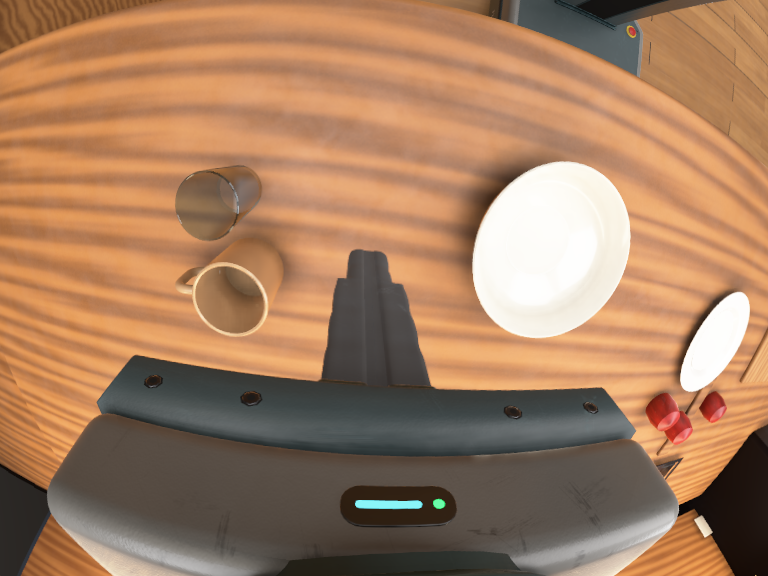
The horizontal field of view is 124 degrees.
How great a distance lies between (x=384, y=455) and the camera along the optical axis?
0.206ft

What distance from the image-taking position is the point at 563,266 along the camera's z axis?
1.445 ft

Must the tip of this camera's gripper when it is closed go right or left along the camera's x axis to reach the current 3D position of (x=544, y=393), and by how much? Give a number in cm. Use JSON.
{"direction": "right", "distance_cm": 5.2}

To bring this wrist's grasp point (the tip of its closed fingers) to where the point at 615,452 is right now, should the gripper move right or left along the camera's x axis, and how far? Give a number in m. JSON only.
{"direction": "right", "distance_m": 0.063}

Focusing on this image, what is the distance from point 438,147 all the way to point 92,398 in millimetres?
761

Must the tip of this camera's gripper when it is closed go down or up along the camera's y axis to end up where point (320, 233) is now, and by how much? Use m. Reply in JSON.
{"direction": "up", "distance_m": 0.054}

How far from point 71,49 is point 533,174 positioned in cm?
64.1

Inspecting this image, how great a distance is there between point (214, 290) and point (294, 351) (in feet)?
0.49

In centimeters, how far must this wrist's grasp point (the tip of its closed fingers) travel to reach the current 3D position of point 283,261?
24.8

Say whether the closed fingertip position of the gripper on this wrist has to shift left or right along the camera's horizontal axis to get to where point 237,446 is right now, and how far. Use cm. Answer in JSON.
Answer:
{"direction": "left", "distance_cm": 1.6}

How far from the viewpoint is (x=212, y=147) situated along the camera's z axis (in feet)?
1.18

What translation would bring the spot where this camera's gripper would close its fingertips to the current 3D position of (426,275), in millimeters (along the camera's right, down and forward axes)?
(64, -5, 238)

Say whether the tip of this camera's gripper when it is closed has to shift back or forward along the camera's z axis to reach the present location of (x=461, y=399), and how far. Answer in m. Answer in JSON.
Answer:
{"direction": "back", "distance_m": 0.130}

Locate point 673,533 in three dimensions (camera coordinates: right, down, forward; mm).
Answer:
(1291, 1095, 920)

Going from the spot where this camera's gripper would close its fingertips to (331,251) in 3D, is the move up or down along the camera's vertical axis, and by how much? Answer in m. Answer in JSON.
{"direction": "up", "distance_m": 0.033}

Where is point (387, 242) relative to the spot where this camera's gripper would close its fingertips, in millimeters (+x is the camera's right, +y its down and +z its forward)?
(15, -44, 217)

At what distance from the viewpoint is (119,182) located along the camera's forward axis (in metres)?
0.36

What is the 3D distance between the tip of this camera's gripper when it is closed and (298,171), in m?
0.23

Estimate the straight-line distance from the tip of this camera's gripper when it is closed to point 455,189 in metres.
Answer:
0.24

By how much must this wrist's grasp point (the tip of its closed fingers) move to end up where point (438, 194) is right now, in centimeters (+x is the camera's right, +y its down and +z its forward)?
(7.5, -9.9, 19.6)
